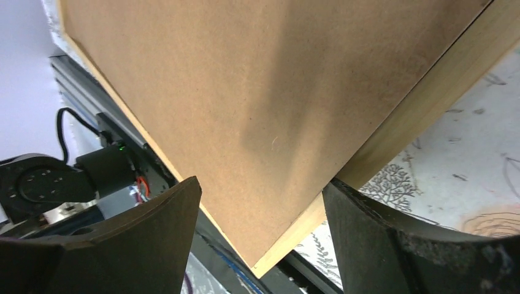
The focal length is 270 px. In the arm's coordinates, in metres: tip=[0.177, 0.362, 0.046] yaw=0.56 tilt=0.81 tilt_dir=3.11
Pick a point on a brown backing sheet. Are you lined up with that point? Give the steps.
Brown backing sheet: pixel (259, 84)
Going straight down, the gripper lands at: (289, 164)
Gap right in the picture ≈ -0.026 m
Gap up in the picture ≈ 0.047 m
Picture right, in the arm's axes = (cos(yaw), sin(yaw)) = (cos(0.56), sin(0.56)) = (0.847, 0.531)
Picture up, in the arm's axes = (-sin(yaw), cos(yaw)) = (-0.531, 0.847)
Move = gap right × picture right + gap up × picture up = -0.026 × (0.847, 0.531) + 0.047 × (-0.531, 0.847) = (-0.047, 0.026) m
New position = tip + move = (0.177, 0.362) + (-0.047, 0.026) = (0.130, 0.388) m
Distance to move = √((-0.047)² + 0.026²) = 0.054 m
Lined up (within 0.02 m)? 0.054 ≥ 0.02, so no
